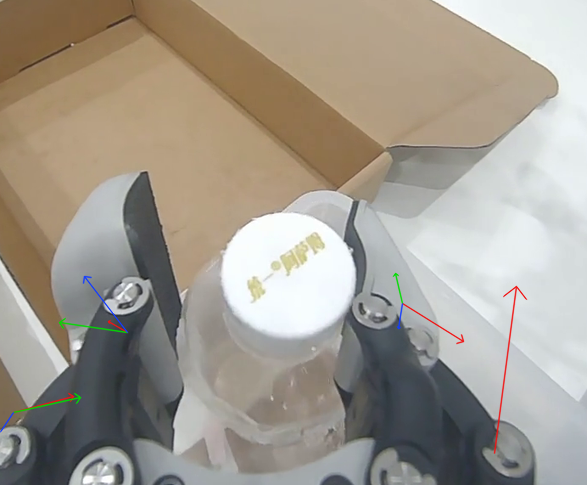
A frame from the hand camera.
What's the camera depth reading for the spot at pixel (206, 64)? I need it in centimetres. Around 34.8 cm
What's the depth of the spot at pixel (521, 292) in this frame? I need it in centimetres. Around 30.1 cm
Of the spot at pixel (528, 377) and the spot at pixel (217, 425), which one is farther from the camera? The spot at pixel (217, 425)
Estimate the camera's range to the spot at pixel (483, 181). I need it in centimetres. Around 33.9 cm
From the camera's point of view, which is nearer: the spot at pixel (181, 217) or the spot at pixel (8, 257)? The spot at pixel (8, 257)
